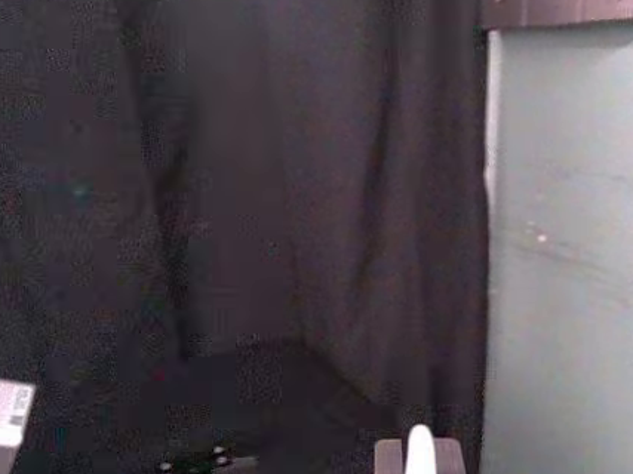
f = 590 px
depth from camera for the point at <484, 74>
(in centimeters)
85.0
I want the one farther from the camera, the point at <452, 12> or the point at <420, 402>.
point at <420, 402>
Farther one, the point at <273, 166> or the point at <2, 88>?
point at <273, 166>
Distance of the point at <292, 222> from the lens, in centimeters?
90.5
Guess how far the point at <317, 323> is from the lens. (in centimeters)
97.2
